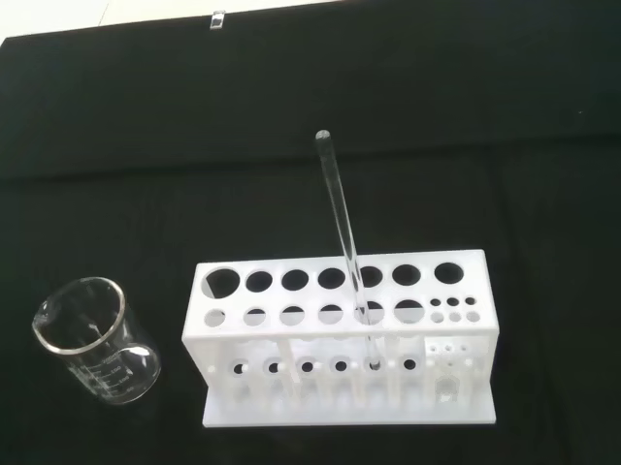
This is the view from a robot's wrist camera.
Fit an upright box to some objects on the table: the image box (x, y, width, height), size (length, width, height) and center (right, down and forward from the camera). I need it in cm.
- glass beaker: [32, 277, 128, 128]; [6.7, 6.5, 9.7]; [-16.8, 9.2, 48.9] cm

